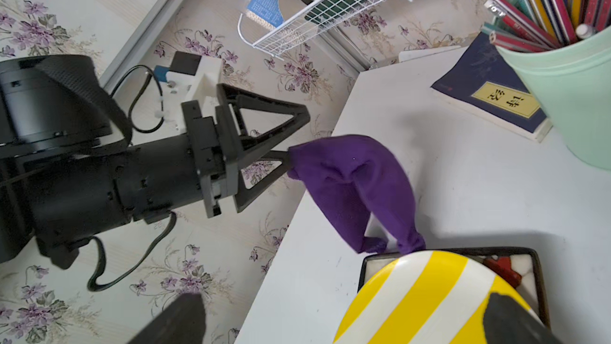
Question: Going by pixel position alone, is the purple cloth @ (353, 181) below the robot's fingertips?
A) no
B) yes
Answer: A

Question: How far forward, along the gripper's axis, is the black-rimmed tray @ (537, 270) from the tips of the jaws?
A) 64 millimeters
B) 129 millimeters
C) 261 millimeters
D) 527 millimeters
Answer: B

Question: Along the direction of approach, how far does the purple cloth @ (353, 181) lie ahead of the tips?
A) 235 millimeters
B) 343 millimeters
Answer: A

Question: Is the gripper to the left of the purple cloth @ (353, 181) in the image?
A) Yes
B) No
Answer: A

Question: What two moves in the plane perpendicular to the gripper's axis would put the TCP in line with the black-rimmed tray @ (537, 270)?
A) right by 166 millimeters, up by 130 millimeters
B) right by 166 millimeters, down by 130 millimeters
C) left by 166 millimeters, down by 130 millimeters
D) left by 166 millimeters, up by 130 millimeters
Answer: B

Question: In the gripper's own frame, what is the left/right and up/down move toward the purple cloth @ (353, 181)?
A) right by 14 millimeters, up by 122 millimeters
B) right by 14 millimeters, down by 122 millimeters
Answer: B

